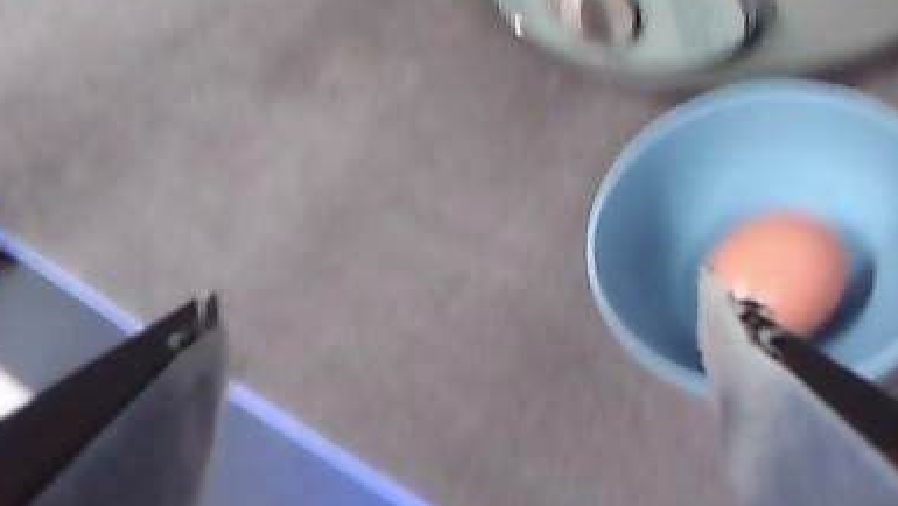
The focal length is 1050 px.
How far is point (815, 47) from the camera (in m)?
0.40
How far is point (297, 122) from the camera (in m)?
0.55
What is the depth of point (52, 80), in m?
0.65
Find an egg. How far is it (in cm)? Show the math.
Location: (782, 259)
Opposite edges: (733, 231), (840, 297)
Apparent size = sqrt((840 - 733)**2 + (297 - 231)**2) = 126 px
Real size ~ 4.1 cm
Distance = focal length * real size / apparent size = 1050 * 4.1 / 126 = 34.2 cm
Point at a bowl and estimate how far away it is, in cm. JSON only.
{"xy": [749, 150], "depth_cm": 39.8}
